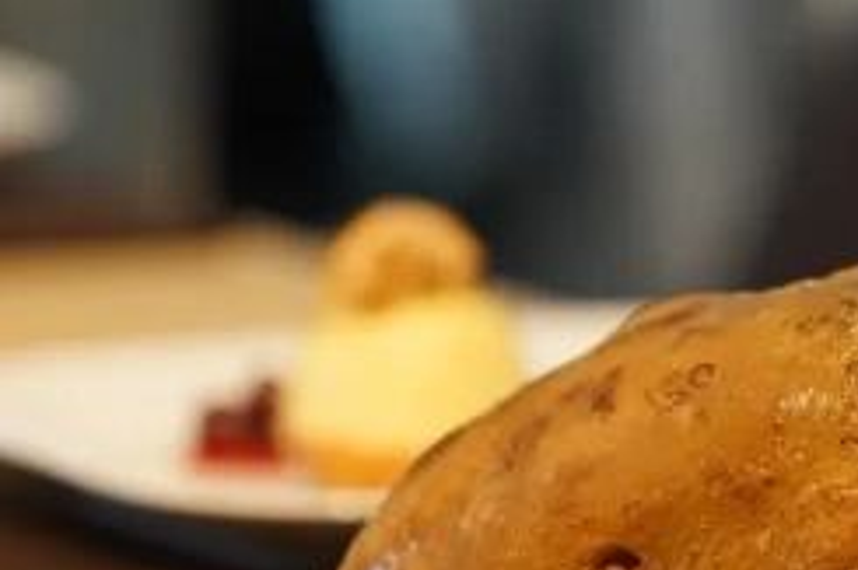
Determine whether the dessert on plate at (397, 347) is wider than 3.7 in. no
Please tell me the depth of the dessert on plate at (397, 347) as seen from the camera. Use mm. 1645
